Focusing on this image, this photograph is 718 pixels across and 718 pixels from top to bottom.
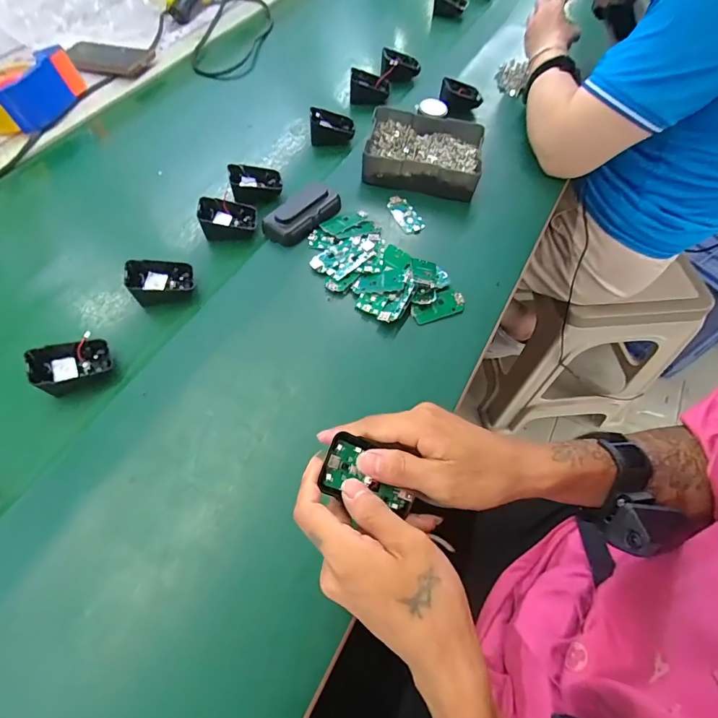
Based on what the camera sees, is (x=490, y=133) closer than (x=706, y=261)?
Yes

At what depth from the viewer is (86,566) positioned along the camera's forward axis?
1.091 feet

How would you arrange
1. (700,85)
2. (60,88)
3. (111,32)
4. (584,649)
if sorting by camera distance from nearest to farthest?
(584,649) → (700,85) → (60,88) → (111,32)

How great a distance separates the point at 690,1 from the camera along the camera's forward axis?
0.46 meters

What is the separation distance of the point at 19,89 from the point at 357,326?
0.63 m

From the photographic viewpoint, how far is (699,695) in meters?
0.23

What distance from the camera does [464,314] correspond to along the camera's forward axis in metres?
0.48

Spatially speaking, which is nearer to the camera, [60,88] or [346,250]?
[346,250]

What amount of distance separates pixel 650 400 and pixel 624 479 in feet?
3.55

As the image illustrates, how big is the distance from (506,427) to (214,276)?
35.79 inches

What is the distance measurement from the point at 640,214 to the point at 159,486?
76.0 cm

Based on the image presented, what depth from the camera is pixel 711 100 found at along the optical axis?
19.53 inches

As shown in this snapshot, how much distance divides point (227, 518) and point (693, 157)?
0.75 metres

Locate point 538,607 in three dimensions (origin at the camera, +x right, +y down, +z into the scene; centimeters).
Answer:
(17.7, 24.6, 41.2)

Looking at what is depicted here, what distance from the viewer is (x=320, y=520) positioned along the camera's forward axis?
25.2 cm

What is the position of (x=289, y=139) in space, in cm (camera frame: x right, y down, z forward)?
(-10.8, -33.9, 64.4)

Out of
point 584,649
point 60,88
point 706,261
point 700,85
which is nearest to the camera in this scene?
point 584,649

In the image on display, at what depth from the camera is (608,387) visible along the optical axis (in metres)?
1.26

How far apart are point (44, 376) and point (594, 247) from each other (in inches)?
31.25

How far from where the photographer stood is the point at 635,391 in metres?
1.04

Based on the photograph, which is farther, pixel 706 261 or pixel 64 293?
pixel 706 261

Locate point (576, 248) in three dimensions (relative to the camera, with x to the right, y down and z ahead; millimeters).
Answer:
(380, -192, 726)

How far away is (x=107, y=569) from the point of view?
0.33 meters
